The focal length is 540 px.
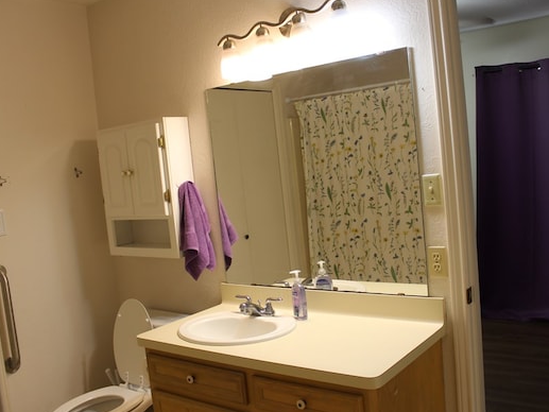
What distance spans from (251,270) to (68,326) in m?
1.07

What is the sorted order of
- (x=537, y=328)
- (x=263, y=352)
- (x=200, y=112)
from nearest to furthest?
(x=263, y=352)
(x=200, y=112)
(x=537, y=328)

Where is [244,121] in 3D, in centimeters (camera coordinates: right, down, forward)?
(-13, -38, 243)

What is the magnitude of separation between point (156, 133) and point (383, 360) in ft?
4.78

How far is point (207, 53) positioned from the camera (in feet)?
8.17

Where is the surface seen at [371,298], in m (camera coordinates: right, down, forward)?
(0.37, 0.36, 2.08)

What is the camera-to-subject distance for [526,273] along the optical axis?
159 inches

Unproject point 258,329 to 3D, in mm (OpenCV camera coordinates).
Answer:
(-63, 499, 2201)

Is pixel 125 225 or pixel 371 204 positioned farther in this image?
pixel 125 225

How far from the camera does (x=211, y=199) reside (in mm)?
2580

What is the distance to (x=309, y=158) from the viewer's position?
2233 mm

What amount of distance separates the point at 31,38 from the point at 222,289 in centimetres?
156

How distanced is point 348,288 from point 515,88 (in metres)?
2.67

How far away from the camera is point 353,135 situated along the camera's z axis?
210cm

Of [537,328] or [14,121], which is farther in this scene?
[537,328]

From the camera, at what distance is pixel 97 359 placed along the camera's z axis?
299 centimetres

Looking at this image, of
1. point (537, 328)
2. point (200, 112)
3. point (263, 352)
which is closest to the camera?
point (263, 352)

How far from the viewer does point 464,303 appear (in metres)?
1.88

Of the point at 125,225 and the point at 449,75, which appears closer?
the point at 449,75

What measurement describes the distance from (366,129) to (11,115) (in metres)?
1.72

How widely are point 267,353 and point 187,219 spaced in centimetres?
89

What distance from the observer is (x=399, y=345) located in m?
1.74

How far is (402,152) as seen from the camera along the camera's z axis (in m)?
1.97
